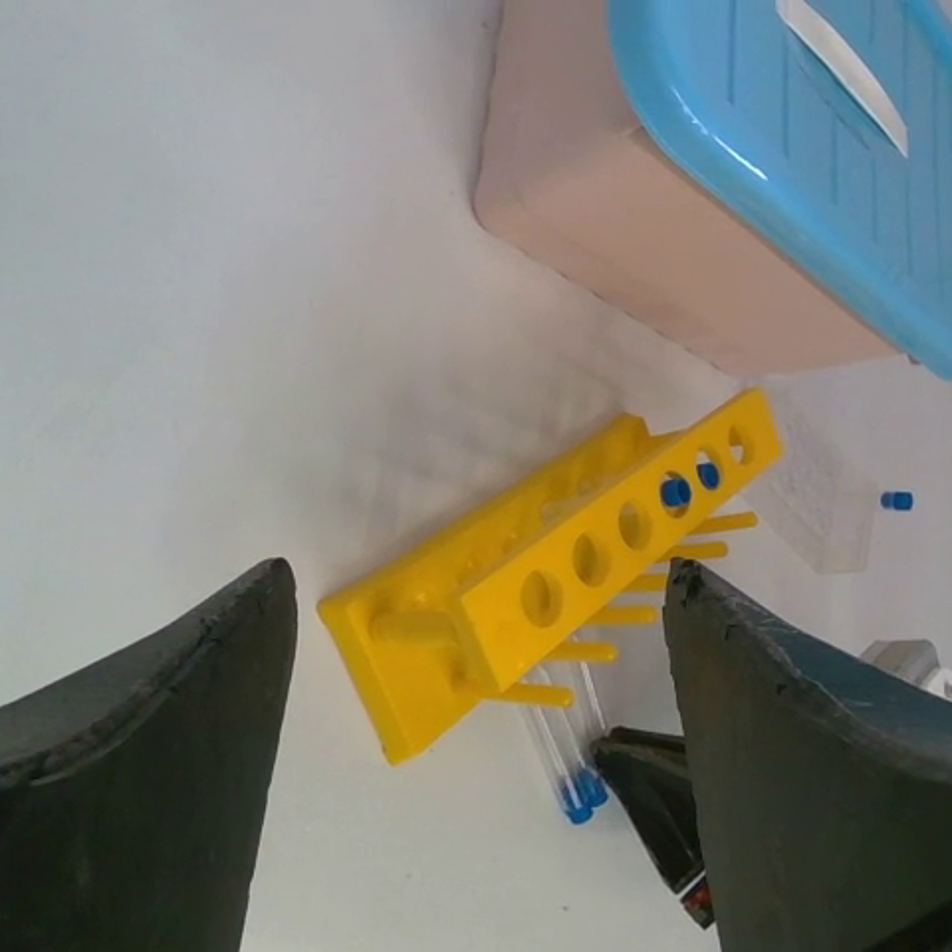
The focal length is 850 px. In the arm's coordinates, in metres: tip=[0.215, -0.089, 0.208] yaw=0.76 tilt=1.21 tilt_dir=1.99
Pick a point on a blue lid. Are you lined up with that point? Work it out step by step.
Blue lid: at (802, 98)
Where the gripper would land if lowered vertically: (107, 619)
Gap right in the picture ≈ 0.241 m
Gap up in the picture ≈ 0.236 m
Picture right, in the arm's axes = (cos(yaw), sin(yaw)) = (cos(0.76), sin(0.76)) = (0.725, 0.689)
Picture up, in the arm's axes = (-sin(yaw), cos(yaw)) = (-0.689, 0.725)
Move = gap right * picture right + gap up * picture up = 0.241 * (0.725, 0.689) + 0.236 * (-0.689, 0.725) = (0.012, 0.337) m
Target = tip + move = (0.215, -0.089) + (0.012, 0.337) = (0.227, 0.248) m
Length of the move = sqrt(0.012^2 + 0.337^2) = 0.337 m
Lined up (within 0.02 m)? 0.337 >= 0.02, so no
